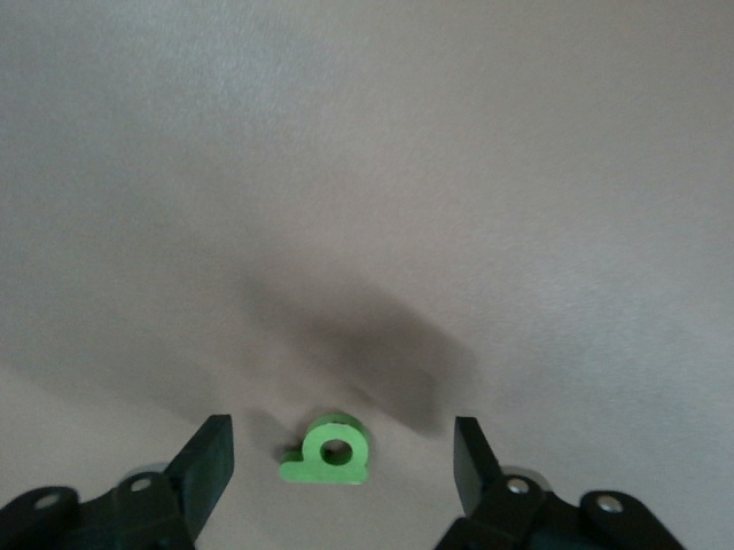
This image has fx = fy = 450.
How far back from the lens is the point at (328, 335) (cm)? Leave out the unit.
15.8
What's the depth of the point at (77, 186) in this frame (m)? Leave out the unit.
0.151
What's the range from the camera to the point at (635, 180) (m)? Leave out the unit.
0.146
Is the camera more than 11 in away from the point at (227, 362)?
no
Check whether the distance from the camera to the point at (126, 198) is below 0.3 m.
yes
